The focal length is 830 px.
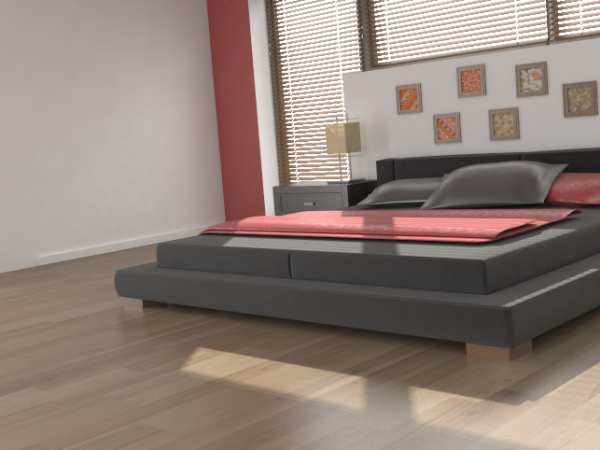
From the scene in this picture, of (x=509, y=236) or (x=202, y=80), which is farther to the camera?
(x=202, y=80)

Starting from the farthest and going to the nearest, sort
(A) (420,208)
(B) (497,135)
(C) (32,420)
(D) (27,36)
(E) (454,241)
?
(D) (27,36), (B) (497,135), (A) (420,208), (E) (454,241), (C) (32,420)

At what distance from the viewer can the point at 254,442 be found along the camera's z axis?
2.21m

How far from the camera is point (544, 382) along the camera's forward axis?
2560 millimetres

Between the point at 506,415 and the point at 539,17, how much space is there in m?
3.73

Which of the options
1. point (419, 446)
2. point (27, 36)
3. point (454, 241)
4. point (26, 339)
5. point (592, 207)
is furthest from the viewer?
point (27, 36)

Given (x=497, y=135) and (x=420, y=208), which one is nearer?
(x=420, y=208)

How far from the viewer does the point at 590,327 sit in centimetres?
316

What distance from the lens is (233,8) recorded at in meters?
6.91

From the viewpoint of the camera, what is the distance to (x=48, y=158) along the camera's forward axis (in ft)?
19.6

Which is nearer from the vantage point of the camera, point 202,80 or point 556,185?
point 556,185

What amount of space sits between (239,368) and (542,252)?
4.16 feet

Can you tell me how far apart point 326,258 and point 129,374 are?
3.16ft

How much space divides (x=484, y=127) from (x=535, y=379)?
3.09m

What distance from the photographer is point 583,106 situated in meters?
5.00

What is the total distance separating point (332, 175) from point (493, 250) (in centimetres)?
358

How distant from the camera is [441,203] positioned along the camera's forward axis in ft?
15.5

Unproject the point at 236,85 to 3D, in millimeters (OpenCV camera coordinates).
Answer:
(-541, -1187, 7009)

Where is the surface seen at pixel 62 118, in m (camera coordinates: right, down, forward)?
(-1.77, -0.80, 6.06)

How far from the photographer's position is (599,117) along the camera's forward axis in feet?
16.2

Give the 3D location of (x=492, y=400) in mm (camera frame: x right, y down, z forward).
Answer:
(547, 503, 2421)

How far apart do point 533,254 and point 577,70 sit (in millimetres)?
2178

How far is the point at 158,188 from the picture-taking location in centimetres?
675
